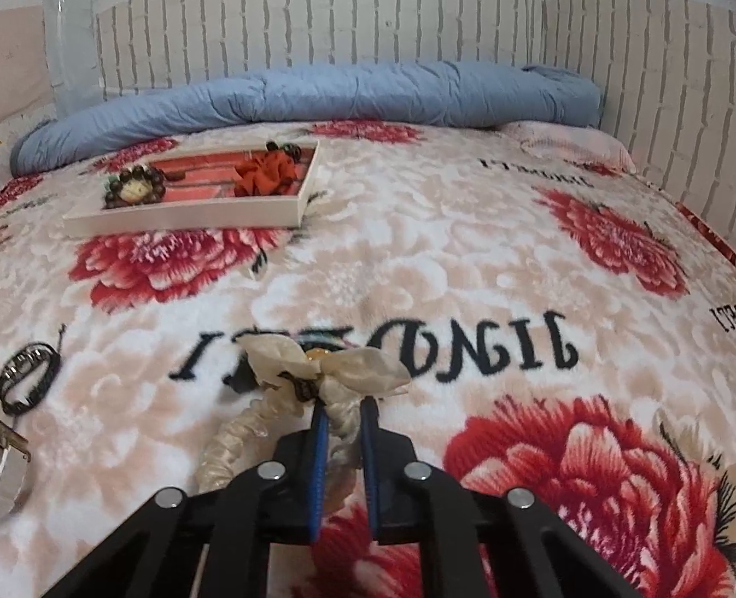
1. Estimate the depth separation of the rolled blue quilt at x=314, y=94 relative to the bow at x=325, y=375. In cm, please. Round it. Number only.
63
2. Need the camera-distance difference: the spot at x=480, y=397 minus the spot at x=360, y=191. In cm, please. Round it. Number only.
-22
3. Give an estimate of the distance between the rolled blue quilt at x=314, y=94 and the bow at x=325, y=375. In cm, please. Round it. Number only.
85
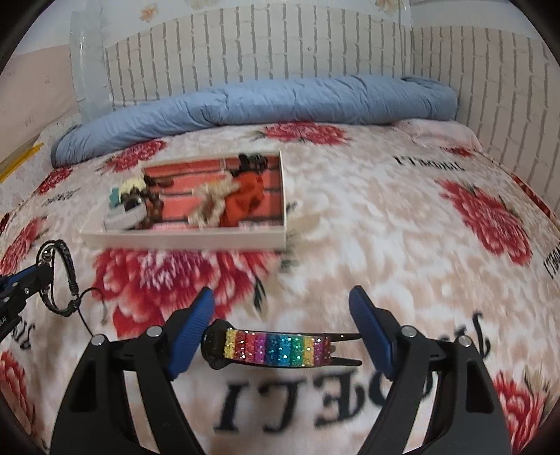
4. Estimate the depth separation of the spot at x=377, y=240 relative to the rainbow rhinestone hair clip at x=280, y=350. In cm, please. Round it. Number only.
17
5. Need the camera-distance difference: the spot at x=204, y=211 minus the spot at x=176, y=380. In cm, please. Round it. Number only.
15
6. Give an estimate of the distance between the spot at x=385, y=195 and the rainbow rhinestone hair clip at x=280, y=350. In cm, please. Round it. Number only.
32
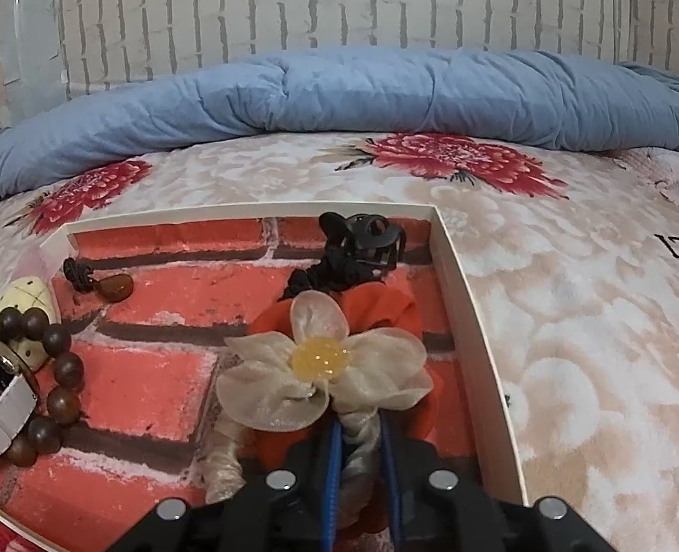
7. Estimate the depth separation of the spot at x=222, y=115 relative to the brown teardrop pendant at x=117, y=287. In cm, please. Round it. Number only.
33
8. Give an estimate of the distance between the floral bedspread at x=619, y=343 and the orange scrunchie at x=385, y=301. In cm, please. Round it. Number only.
15
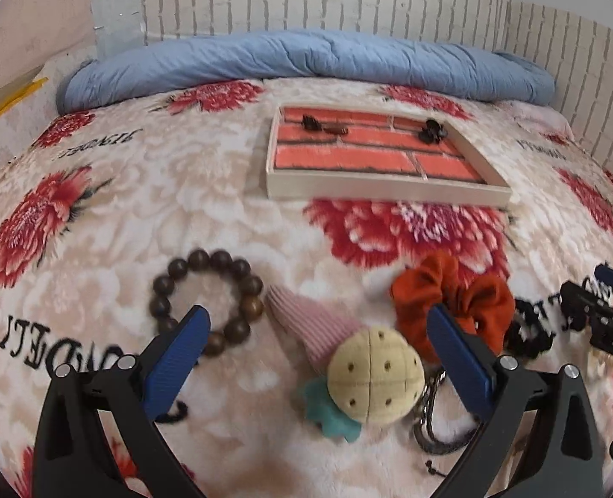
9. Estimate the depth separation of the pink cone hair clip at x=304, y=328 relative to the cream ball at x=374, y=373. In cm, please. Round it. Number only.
4
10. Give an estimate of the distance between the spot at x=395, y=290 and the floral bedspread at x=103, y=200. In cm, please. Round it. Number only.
36
